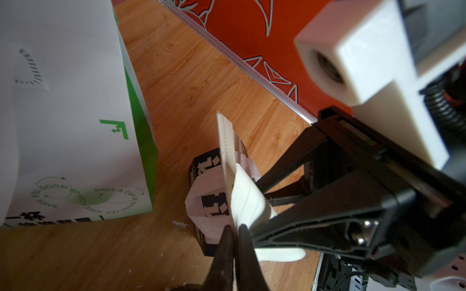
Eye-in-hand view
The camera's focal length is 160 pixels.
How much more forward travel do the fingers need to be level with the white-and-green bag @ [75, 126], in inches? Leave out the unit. 2.3
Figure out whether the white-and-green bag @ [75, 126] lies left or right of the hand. left
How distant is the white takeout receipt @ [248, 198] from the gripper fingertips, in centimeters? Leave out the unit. 1.9
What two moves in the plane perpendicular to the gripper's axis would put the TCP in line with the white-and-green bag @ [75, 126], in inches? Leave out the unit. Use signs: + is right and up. -5.1, 1.5
